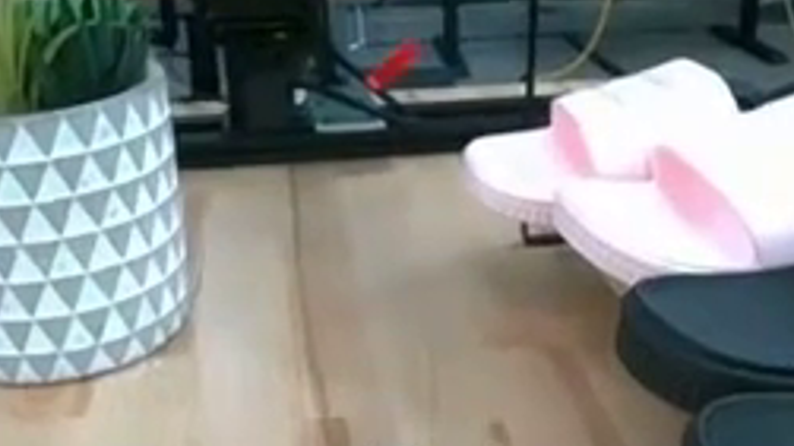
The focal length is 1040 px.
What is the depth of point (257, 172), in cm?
73.1
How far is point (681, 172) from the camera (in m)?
0.446
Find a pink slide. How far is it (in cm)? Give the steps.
Pixel: (669, 102)
Edge pixels: (477, 194), (725, 82)
Apparent size = √((725 − 477)² + (194 − 82)²) = 272 px
Physical size ≈ 13.0 cm
Distance from the camera = focal length × physical size / apparent size = 1040 × 13.0 / 272 = 49.7 cm
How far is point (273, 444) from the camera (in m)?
0.421
